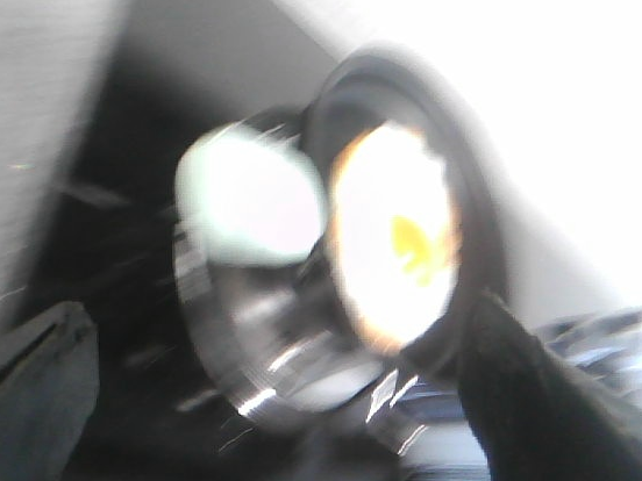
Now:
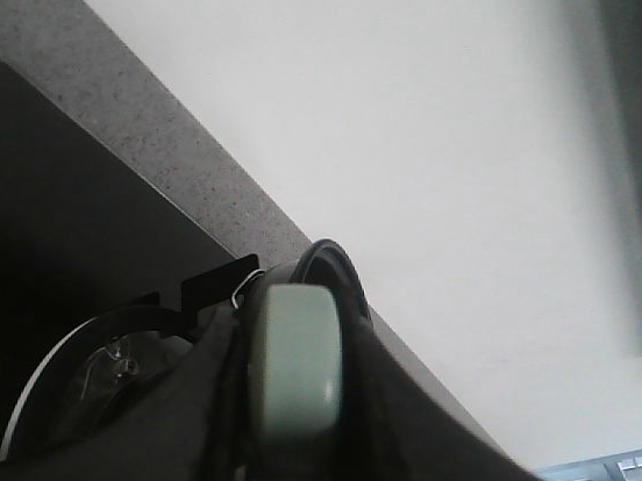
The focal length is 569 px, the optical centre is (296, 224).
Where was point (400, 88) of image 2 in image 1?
out of view
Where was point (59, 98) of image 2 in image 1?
out of view
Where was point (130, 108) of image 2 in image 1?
out of view
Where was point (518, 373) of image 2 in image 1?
out of view
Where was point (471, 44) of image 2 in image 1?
out of view
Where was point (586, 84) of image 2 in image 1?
out of view
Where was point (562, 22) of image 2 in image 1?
out of view
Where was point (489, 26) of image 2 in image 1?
out of view
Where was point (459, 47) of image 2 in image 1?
out of view
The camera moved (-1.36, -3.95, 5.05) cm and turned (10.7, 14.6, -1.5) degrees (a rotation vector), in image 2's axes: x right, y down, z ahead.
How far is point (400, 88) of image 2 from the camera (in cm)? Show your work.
Match in image 1: out of view, so can't triangulate
Depth: about 42.2 cm
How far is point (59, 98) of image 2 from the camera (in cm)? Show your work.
Match in image 1: out of view, so can't triangulate
Depth: about 31.4 cm
